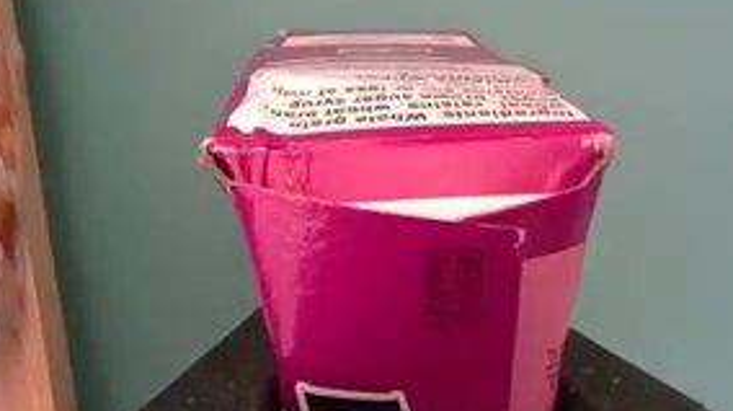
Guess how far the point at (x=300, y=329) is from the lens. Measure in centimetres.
About 7.2 cm
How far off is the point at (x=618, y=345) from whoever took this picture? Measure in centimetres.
About 22.3 cm
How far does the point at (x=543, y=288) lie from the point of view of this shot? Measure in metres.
About 0.071 m
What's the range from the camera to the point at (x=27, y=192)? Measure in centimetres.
About 20.0 cm
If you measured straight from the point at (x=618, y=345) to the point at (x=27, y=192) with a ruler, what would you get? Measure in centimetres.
About 15.5 cm
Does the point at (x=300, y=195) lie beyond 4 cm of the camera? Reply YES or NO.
YES
